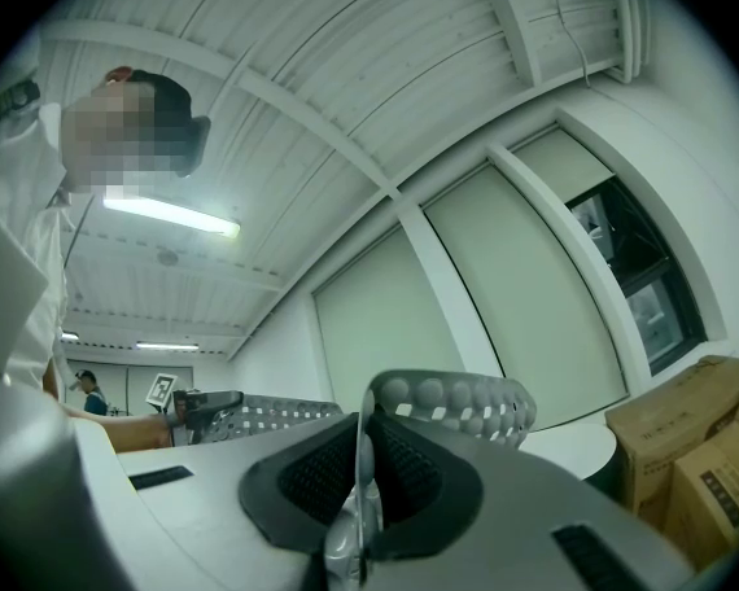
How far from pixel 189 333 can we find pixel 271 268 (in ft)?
7.417

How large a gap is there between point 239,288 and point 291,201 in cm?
150.9

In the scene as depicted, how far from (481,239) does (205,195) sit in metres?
2.399

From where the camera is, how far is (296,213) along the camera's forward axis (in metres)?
1.938

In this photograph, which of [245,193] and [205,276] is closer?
[245,193]

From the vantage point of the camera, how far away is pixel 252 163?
4.355ft

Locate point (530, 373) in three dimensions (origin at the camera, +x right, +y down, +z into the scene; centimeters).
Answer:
(106.5, 49.5, 100.9)

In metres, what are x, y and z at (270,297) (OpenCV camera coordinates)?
(-1.401, 0.013, 2.594)

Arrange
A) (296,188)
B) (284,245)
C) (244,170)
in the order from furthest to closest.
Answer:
1. (284,245)
2. (296,188)
3. (244,170)

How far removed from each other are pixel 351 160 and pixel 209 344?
4591mm

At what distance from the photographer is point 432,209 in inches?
70.66

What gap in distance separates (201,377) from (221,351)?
3.696 feet

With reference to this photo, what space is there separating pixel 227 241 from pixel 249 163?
96.3cm

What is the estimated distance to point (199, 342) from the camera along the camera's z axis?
3.443m

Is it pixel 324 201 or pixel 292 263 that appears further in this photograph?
pixel 292 263

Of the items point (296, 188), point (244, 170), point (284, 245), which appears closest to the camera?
point (244, 170)

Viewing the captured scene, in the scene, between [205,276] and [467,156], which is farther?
[205,276]

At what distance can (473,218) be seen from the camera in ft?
5.038

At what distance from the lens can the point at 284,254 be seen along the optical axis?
2.406 metres

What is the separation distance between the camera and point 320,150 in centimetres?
145.6

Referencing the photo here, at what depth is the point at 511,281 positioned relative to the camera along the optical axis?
1258 millimetres

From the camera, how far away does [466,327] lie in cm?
122.2

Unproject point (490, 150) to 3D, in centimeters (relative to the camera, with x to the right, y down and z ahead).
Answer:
(105.8, -129.4, 137.2)
